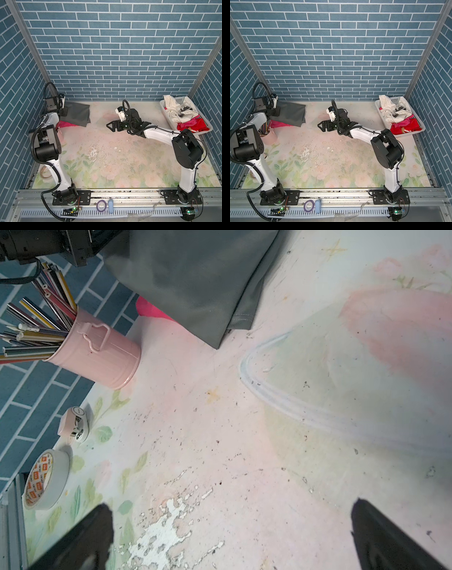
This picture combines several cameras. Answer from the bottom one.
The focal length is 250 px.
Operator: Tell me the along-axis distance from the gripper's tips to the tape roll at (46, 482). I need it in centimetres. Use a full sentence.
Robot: Counting only the direction the gripper points, the tape roll at (46, 482) is ahead of the jaw tips by 22.8cm.
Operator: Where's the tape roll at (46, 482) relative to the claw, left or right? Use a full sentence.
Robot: To line up with the tape roll at (46, 482), the gripper must shift left.
